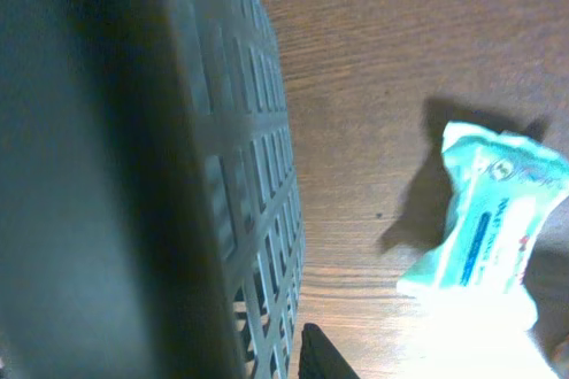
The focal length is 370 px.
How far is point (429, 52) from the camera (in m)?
0.251
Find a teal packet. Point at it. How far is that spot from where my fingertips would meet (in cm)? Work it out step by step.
Where the fingertips would meet: at (246, 342), depth ~ 9.5 cm
Teal packet: at (515, 178), depth ~ 22.0 cm
Ahead = object depth - fingertip depth = 22.0 - 9.5 = 12.5 cm
Right of the fingertips ~ 16.0 cm
Down from the fingertips ~ -5.1 cm
Distance = sqrt(ahead**2 + right**2 + down**2) = sqrt(12.5**2 + 16.0**2 + (-5.1)**2) = 20.9 cm
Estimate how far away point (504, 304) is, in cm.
23.3
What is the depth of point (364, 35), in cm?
25.9
